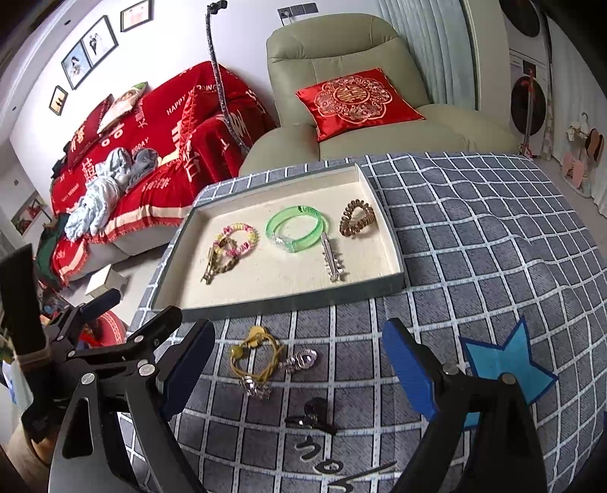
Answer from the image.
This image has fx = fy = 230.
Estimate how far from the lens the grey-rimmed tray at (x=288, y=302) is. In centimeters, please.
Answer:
approximately 21.6 cm
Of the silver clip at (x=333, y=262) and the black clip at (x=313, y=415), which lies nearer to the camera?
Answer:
the black clip
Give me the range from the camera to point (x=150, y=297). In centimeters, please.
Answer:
approximately 30.7 cm
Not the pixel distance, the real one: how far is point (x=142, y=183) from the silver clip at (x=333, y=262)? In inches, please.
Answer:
approximately 50.3 in
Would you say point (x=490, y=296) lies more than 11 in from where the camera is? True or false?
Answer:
false
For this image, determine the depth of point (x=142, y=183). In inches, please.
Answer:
approximately 41.1 in
